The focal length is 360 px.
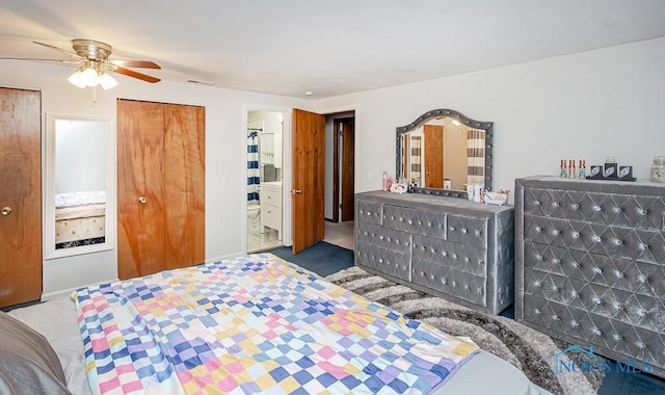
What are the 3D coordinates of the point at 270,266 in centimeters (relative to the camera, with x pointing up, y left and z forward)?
(-51, 45, 266)

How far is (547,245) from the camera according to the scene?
2.86 metres

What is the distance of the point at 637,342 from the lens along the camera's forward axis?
2.44 m

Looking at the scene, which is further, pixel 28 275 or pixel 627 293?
pixel 28 275

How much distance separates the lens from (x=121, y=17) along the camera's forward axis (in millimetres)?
2326

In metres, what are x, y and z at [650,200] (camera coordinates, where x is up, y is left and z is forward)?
(-0.02, -2.07, 2.37)

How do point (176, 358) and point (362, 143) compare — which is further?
point (362, 143)

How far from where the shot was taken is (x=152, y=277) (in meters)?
2.47

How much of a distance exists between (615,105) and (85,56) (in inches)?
169

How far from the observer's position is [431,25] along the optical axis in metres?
2.45

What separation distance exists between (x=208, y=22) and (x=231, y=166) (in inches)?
106

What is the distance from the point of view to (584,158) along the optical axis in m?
3.11

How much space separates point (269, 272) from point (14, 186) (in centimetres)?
273

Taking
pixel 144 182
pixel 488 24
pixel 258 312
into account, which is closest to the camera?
pixel 258 312

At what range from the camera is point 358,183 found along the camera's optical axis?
17.3 feet

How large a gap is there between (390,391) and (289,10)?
6.87 ft

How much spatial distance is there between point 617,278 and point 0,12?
172 inches

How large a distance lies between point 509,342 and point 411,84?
3006 millimetres

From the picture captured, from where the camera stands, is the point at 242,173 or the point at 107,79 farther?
the point at 242,173

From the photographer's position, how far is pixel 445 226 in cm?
350

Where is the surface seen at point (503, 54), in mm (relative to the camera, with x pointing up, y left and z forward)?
(1240, -1483, 3156)

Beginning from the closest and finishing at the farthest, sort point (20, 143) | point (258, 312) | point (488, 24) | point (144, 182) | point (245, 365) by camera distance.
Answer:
point (245, 365)
point (258, 312)
point (488, 24)
point (20, 143)
point (144, 182)

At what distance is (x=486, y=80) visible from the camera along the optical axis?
12.2 ft
